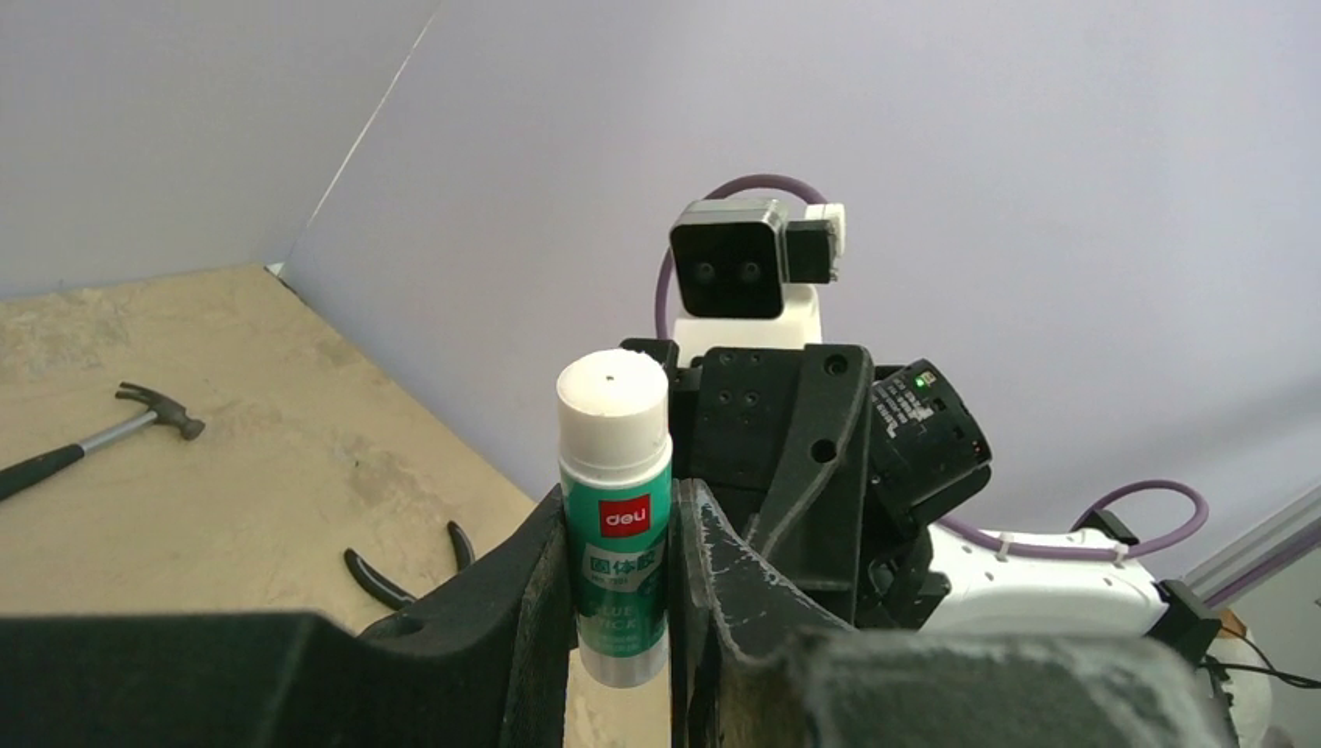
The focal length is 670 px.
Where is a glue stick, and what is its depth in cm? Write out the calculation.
Location: (612, 385)
Edges: (567, 521), (666, 516)
Size in the image = sqrt((666 - 567)**2 + (521 - 516)**2) = 99 px
Actual size ~ 1.7 cm
Distance = focal length * actual size / size in the image = 670 * 1.7 / 99 = 11.5 cm
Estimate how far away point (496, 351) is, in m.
0.820
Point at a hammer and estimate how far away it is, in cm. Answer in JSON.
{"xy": [21, 476], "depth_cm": 43.7}
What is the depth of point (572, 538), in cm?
11.9
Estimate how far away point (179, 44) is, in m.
0.507
